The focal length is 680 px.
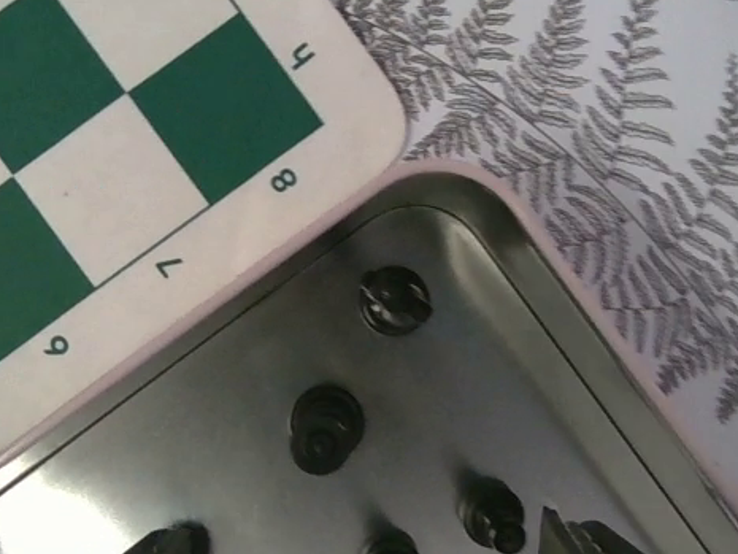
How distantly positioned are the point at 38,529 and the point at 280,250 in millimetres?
96

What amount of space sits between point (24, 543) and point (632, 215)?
0.182 meters

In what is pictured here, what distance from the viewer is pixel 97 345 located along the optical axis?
178 millimetres

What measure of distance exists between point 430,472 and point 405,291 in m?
0.052

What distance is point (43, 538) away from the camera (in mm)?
172

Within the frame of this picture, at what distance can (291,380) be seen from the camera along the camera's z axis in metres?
0.175

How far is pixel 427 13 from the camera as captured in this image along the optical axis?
7.33 inches

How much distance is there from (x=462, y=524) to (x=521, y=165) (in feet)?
0.315

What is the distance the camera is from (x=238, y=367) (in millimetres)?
175

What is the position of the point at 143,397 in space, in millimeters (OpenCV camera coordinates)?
(-58, 31, 175)

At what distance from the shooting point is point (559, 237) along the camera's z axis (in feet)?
0.601

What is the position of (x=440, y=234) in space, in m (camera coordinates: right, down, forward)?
(0.019, -0.011, 0.179)

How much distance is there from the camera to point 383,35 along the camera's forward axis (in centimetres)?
18.6

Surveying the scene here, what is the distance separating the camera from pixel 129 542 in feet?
0.565

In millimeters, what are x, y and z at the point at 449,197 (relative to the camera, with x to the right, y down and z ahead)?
(21, -20, 178)

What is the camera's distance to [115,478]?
0.568 feet

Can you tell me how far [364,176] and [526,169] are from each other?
0.142ft

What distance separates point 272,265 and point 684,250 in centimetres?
11.1
